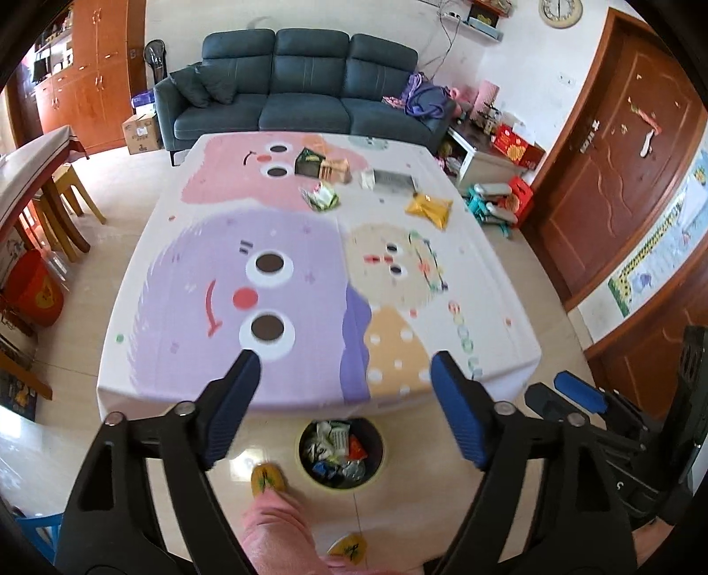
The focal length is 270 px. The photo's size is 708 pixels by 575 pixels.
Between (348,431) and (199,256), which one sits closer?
(199,256)

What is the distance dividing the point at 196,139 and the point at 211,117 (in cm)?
17.7

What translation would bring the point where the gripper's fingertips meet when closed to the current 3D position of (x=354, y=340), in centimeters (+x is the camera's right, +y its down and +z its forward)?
(0.8, 4.0, 19.4)

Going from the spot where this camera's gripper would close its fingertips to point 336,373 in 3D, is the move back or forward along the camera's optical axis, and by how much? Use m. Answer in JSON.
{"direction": "forward", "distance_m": 0.165}

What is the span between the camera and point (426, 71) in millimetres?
1939

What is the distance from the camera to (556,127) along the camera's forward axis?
4.313ft

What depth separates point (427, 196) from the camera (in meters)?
0.515

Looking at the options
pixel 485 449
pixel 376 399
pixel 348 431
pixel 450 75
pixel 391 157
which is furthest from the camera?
pixel 450 75

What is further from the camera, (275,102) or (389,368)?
(275,102)

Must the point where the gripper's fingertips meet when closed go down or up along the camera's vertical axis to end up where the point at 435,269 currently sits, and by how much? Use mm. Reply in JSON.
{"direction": "up", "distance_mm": 50}

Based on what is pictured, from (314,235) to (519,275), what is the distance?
5.102ft

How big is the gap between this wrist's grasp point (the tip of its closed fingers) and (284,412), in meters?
0.209

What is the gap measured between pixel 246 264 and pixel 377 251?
0.198 meters

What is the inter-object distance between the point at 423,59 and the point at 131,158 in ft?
8.909

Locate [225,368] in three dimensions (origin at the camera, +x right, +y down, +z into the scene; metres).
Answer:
(-0.137, 0.101, 0.274)

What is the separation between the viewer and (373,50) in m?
1.601

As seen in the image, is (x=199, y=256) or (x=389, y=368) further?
(x=199, y=256)

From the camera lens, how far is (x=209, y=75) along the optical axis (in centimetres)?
124.8

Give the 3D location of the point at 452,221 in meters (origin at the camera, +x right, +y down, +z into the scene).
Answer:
(0.212, -0.114, 0.516)

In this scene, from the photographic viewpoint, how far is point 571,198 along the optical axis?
1.463 m

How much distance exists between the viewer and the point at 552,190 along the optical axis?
5.308ft

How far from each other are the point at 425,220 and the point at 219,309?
1.281 ft

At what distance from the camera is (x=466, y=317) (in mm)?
374

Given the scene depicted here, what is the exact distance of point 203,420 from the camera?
0.070 meters

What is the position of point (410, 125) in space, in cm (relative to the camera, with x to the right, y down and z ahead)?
(43.5, -105.4, 163.9)

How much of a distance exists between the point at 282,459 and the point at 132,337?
68.0cm

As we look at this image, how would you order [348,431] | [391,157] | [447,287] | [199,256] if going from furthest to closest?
[348,431], [391,157], [447,287], [199,256]
